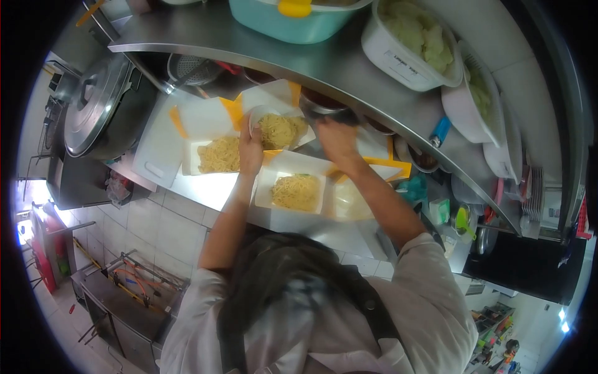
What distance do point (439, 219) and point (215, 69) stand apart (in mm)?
1077

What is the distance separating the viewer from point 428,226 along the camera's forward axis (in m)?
0.596

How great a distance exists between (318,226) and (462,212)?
78.3 cm

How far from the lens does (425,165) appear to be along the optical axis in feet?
2.058

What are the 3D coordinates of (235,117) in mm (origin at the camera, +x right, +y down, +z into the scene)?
(-197, -190, 457)

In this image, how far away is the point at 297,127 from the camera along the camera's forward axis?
56.6 cm

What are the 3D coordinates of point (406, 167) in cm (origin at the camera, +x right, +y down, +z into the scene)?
(32.3, -7.1, 57.7)

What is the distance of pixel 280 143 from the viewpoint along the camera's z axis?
1.748ft

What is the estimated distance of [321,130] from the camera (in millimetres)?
417

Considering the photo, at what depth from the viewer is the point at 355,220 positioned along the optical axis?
0.665 m

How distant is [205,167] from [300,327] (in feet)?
1.740

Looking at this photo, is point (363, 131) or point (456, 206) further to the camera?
point (456, 206)

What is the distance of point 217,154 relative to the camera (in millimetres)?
535

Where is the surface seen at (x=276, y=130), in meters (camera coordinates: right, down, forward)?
(-0.096, -0.167, 0.525)

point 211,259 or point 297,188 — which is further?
point 297,188

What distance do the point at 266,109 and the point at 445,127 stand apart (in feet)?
1.510

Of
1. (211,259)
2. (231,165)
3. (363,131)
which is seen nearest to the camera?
(211,259)

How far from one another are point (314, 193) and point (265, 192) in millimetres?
154

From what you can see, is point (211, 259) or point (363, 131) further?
point (363, 131)

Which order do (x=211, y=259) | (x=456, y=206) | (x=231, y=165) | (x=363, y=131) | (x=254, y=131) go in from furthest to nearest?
(x=456, y=206) > (x=363, y=131) > (x=231, y=165) > (x=254, y=131) > (x=211, y=259)

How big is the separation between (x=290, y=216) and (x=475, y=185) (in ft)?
1.810

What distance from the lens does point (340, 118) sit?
25.73 inches

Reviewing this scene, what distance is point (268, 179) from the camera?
0.587m
